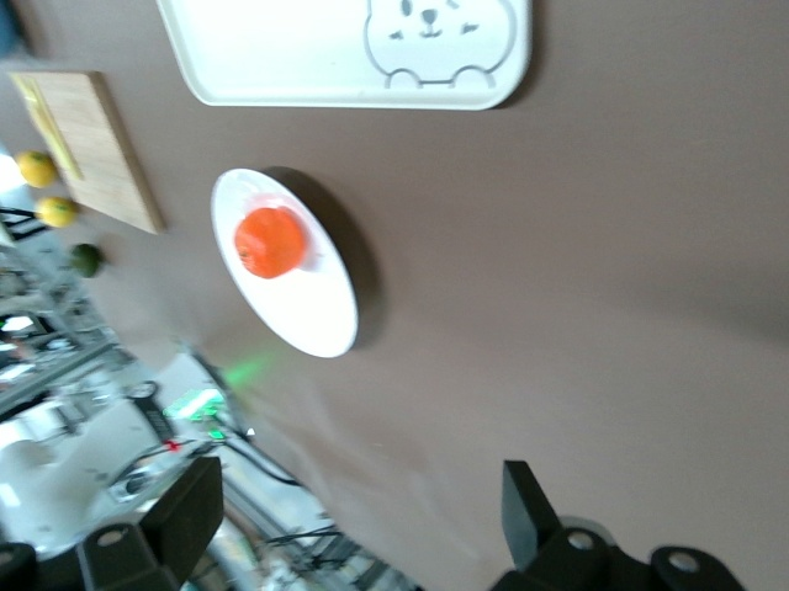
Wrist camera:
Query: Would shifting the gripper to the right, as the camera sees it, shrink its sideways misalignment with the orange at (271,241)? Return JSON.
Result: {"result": "no"}
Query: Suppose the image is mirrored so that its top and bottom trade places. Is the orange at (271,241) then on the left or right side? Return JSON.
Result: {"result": "left"}
